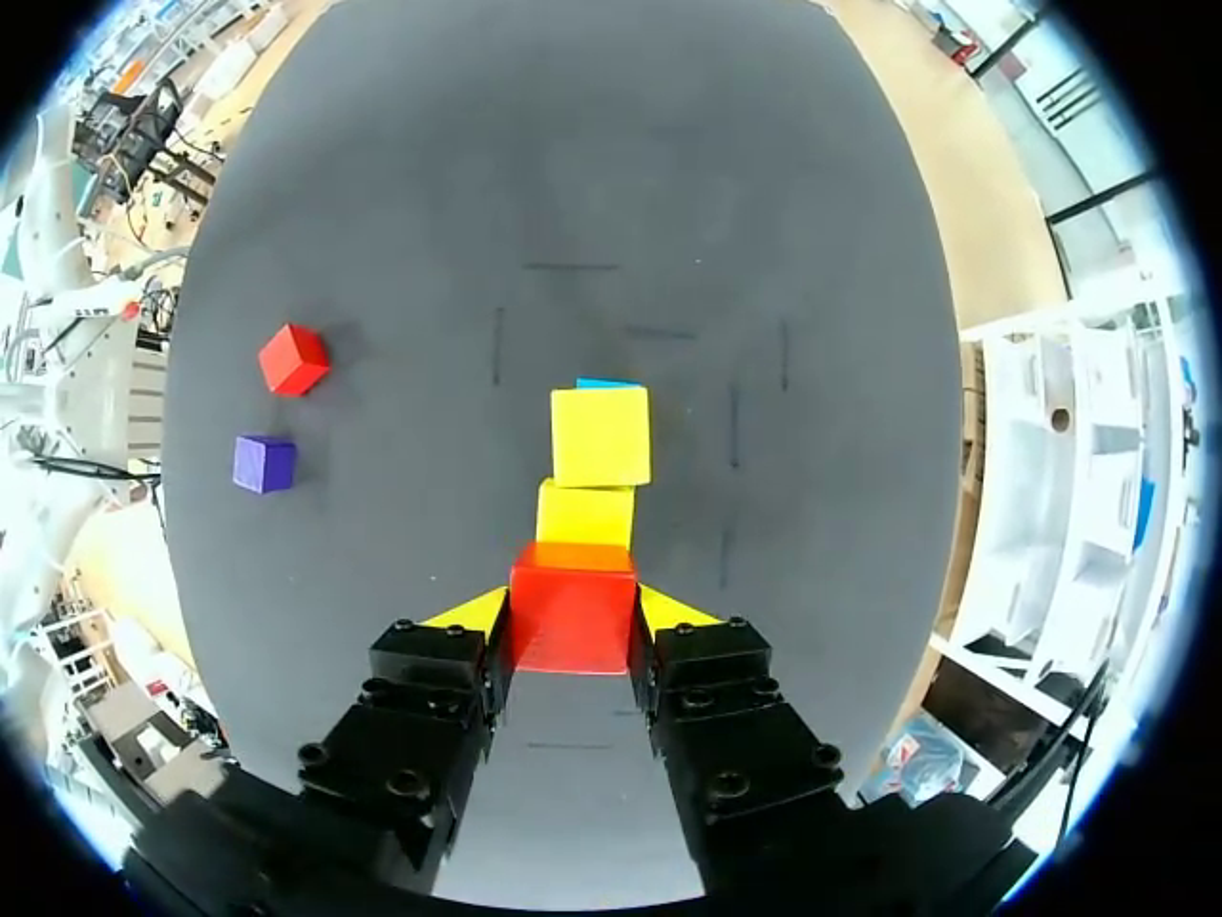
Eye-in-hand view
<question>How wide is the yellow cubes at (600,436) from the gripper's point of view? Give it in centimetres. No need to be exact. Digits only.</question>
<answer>3</answer>
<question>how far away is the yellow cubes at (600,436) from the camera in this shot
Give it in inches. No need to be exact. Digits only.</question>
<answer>5</answer>
